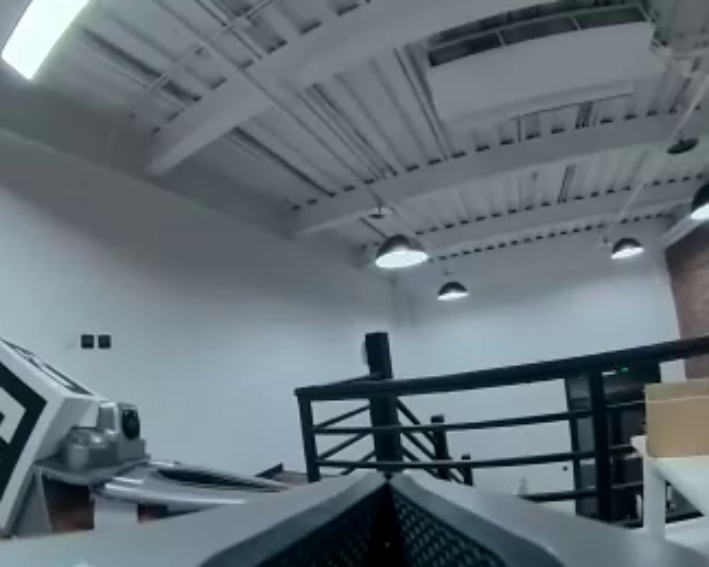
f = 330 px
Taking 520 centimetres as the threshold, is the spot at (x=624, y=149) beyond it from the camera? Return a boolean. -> False
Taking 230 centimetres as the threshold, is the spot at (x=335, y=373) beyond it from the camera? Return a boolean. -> True
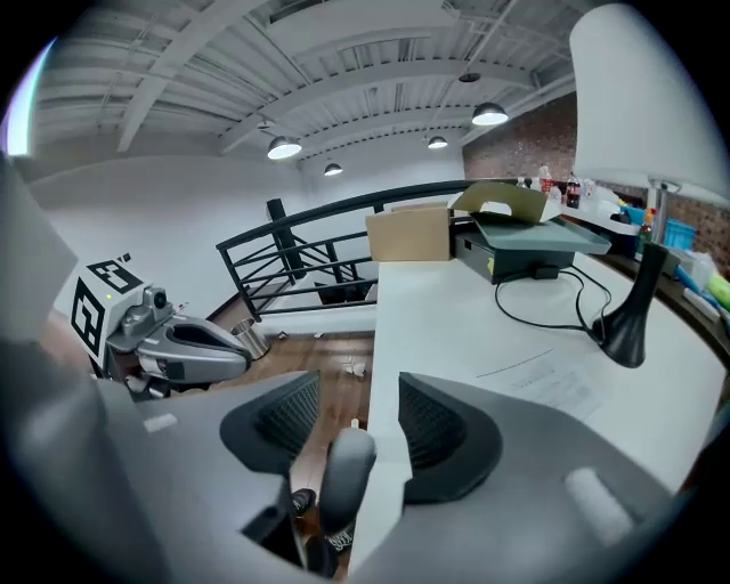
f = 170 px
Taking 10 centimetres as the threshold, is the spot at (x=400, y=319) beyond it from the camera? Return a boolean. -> True
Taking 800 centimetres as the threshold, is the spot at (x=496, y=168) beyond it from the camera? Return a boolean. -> False
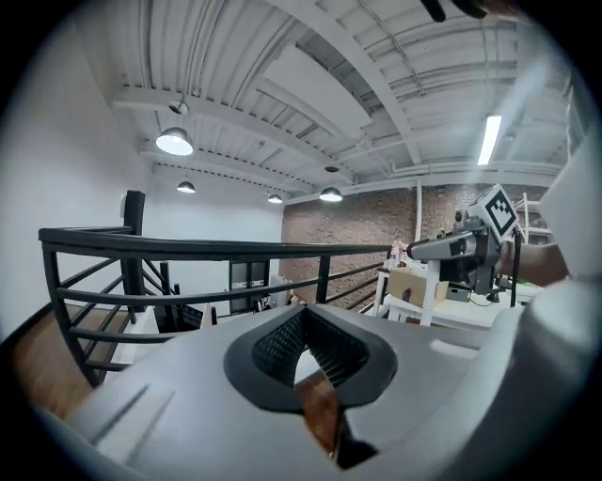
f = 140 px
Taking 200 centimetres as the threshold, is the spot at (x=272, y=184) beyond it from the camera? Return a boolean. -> True
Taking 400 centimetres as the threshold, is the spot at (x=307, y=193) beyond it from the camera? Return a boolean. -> True
